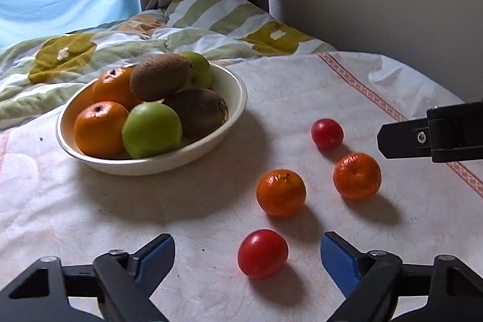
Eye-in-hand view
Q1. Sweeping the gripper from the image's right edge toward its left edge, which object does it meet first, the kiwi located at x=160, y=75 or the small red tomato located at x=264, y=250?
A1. the small red tomato

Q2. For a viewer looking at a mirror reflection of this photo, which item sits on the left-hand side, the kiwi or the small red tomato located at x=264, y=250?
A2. the small red tomato

